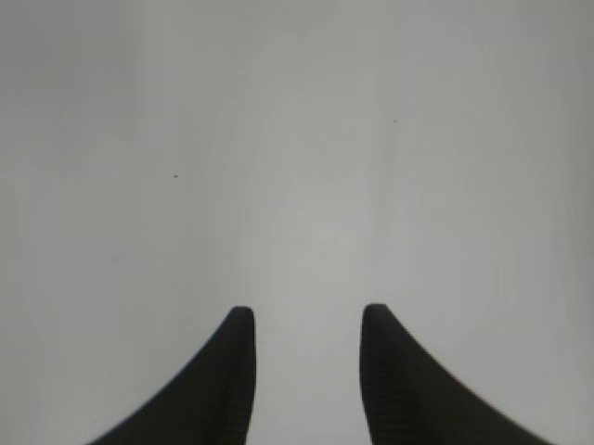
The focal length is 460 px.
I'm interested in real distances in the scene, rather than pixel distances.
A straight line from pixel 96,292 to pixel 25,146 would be 10.2 cm long.
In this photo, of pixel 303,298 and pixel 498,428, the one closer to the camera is pixel 498,428.
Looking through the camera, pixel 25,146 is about 28.6 cm away.
